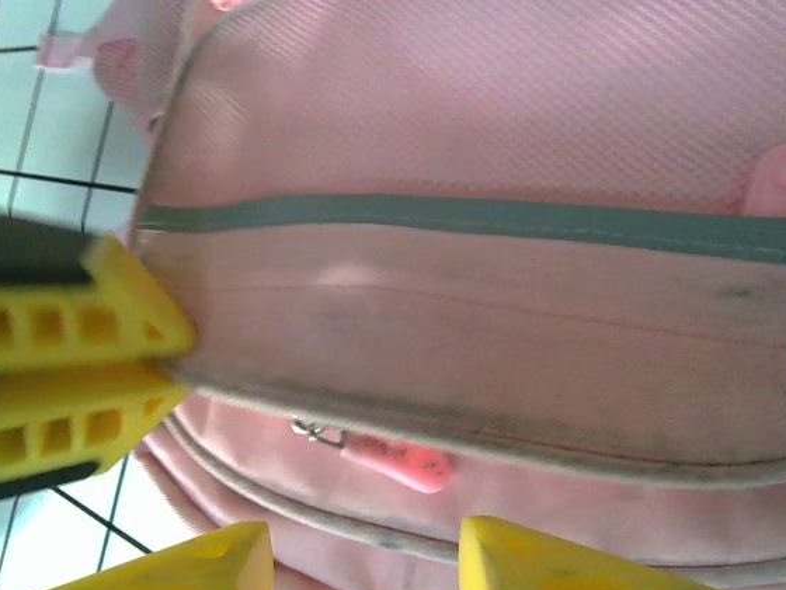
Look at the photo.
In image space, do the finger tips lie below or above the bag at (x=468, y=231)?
below

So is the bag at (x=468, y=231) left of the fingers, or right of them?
right

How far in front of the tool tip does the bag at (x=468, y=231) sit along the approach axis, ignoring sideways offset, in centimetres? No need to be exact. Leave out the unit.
7

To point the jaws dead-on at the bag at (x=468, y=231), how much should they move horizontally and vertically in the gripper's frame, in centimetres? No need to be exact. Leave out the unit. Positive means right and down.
3, -4

